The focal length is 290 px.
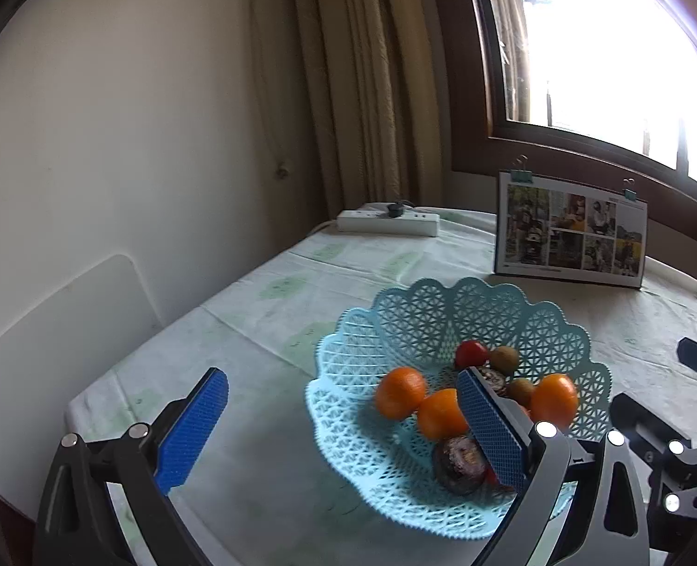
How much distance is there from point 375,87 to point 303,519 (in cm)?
81.8

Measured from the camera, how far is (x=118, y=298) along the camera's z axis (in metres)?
0.464

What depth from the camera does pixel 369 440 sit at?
169 millimetres

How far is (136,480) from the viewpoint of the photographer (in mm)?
41

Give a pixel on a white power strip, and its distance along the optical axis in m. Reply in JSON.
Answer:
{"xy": [388, 220], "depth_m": 0.496}

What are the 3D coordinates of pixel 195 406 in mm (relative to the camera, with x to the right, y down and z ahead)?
(-51, 41, 79)

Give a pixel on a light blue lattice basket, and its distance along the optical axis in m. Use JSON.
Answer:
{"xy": [439, 306], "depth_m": 0.253}

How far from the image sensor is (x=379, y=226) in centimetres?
50.3

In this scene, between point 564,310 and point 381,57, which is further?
point 381,57

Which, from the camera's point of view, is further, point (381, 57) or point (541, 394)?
point (381, 57)

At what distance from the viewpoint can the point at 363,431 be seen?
173 mm

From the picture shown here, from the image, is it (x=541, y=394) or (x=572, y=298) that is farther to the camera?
(x=572, y=298)

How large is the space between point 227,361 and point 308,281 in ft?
0.532

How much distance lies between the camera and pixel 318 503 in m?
0.143

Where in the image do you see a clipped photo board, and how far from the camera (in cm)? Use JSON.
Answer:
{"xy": [571, 232], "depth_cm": 30.8}

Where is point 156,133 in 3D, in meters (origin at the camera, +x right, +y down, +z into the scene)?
(-0.408, -0.327, 0.448)

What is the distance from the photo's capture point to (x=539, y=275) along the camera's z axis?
337 mm

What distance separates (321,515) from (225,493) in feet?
0.229

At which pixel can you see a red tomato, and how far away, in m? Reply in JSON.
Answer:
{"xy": [470, 354], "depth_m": 0.213}

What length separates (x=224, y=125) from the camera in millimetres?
576

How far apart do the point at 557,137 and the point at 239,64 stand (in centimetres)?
92.0
